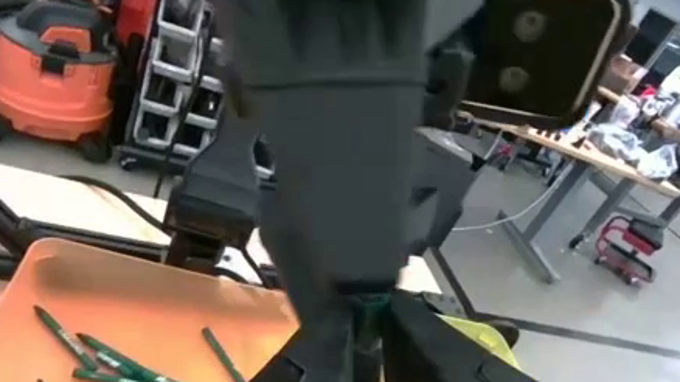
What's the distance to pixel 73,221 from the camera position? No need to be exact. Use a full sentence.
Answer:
Pixel 73,221 is at a depth of 543 mm.
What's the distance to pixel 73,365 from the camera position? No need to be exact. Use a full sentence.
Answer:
Pixel 73,365 is at a depth of 404 mm.
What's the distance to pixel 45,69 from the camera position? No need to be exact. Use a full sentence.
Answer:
Pixel 45,69 is at a depth of 1797 mm.
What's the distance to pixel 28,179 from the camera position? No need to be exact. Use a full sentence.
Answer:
Pixel 28,179 is at a depth of 569 mm.
